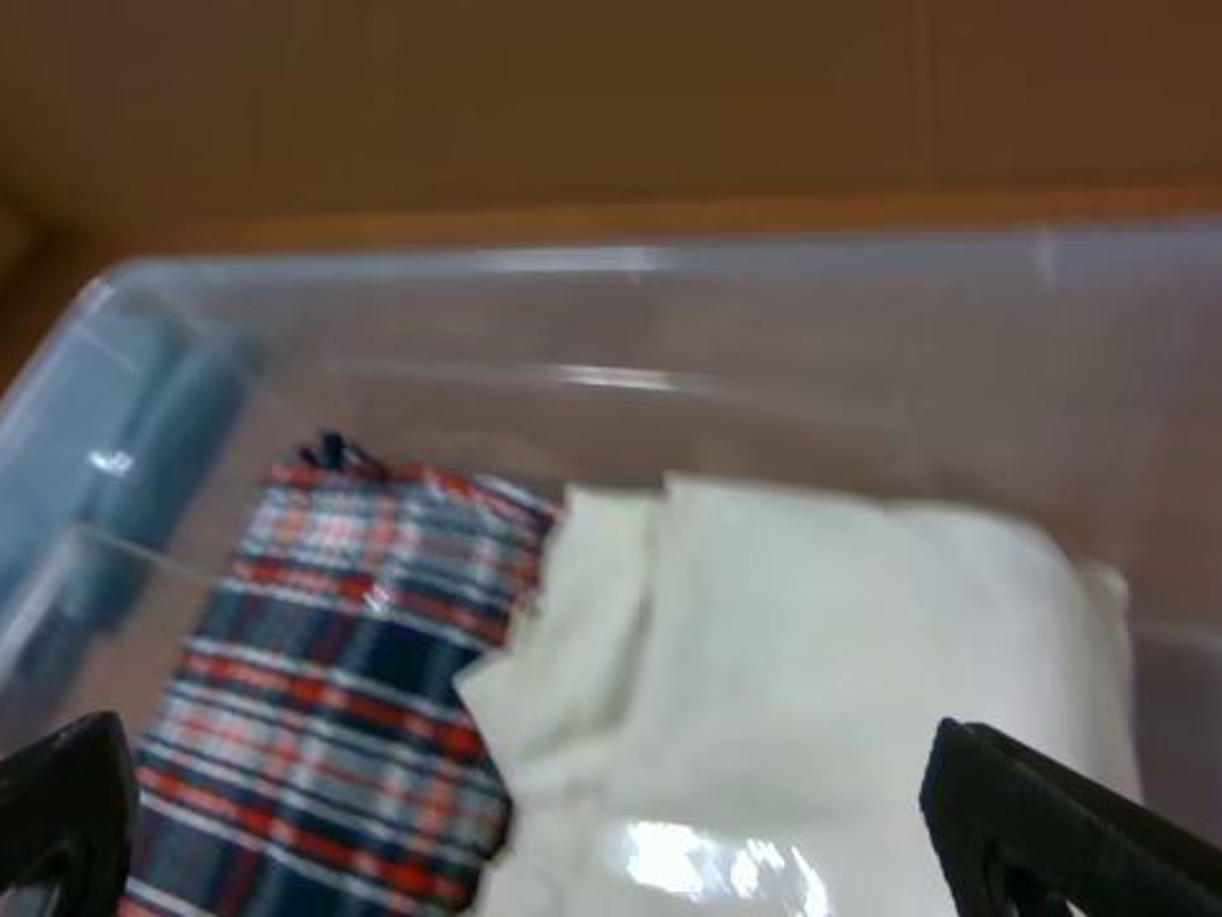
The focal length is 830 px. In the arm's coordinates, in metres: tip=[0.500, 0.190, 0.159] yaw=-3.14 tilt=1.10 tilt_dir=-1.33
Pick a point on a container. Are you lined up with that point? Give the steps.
Container: pixel (1098, 380)
Spot straight below the gripper: (749, 881)
Error right in the picture: about 0.085 m
Error up in the picture: about 0.076 m
Picture right, in the arm's axes = (cos(yaw), sin(yaw)) = (cos(-3.14), sin(-3.14)) = (-1.000, -0.002)
Picture up, in the arm's axes = (-sin(yaw), cos(yaw)) = (0.002, -1.000)
Move = error right * picture right + error up * picture up = 0.085 * (-1.000, -0.002) + 0.076 * (0.002, -1.000) = (-0.085, -0.076) m
New position = tip + move = (0.500, 0.190) + (-0.085, -0.076) = (0.415, 0.114) m
Distance to move = sqrt((-0.085)^2 + (-0.076)^2) = 0.114 m
Lined up (within 0.02 m)? 0.114 >= 0.02, so no
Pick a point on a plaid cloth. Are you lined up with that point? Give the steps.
Plaid cloth: pixel (322, 798)
Spot straight below the gripper: (749, 881)
Error right in the picture: about -0.123 m
Error up in the picture: about 0.029 m
Picture right, in the arm's axes = (cos(yaw), sin(yaw)) = (cos(-3.14), sin(-3.14)) = (-1.000, -0.002)
Picture up, in the arm's axes = (-sin(yaw), cos(yaw)) = (0.002, -1.000)
Move = error right * picture right + error up * picture up = -0.123 * (-1.000, -0.002) + 0.029 * (0.002, -1.000) = (0.123, -0.029) m
New position = tip + move = (0.500, 0.190) + (0.123, -0.029) = (0.623, 0.161) m
Distance to move = sqrt(0.123^2 + (-0.029)^2) = 0.126 m
Lined up (within 0.02 m)? 0.126 >= 0.02, so no
